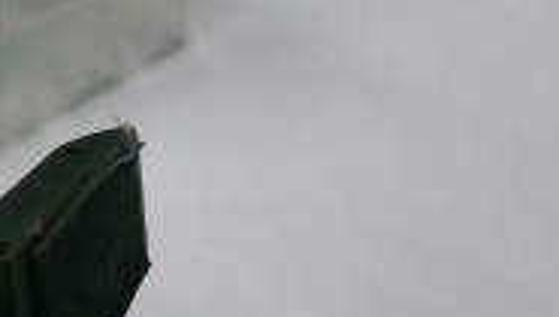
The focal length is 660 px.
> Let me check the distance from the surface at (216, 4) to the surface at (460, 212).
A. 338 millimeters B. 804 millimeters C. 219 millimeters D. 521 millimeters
C. 219 millimeters
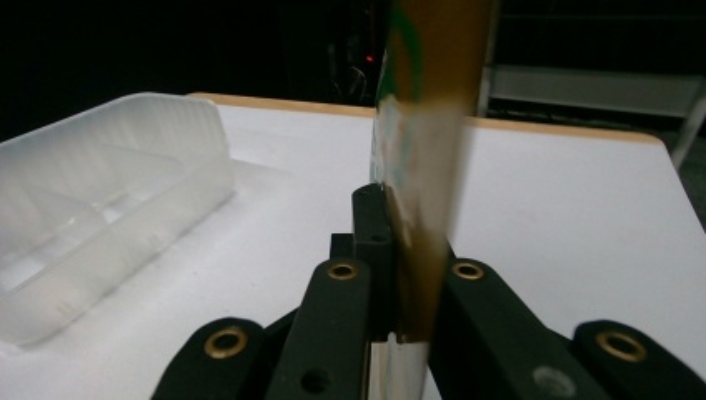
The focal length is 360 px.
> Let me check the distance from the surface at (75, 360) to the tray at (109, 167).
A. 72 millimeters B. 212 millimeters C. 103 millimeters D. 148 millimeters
B. 212 millimeters
